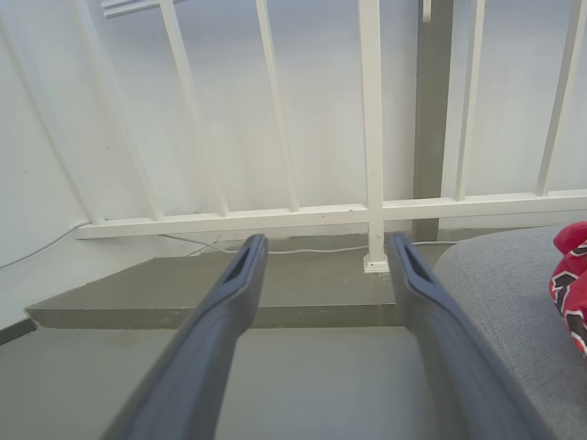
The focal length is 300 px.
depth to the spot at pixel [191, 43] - 858 millimetres.
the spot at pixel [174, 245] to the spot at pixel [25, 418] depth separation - 415 millimetres.
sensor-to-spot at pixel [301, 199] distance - 1031 millimetres.
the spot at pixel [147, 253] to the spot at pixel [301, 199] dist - 555 millimetres.
